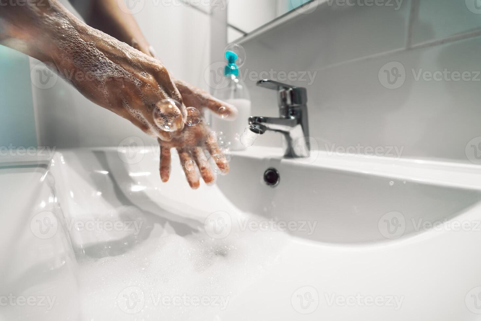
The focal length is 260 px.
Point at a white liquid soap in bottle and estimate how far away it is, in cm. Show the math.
Location: (234, 98)
Edge pixels: (233, 149), (234, 45)
Size in pixels = sqrt((234 - 233)^2 + (149 - 45)^2) = 104 px
Real size ≈ 19.0 cm
Distance from the camera = focal length * real size / size in pixels = 260 * 19.0 / 104 = 47.5 cm
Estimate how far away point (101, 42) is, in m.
0.245
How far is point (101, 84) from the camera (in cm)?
25.3
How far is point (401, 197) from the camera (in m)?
0.264
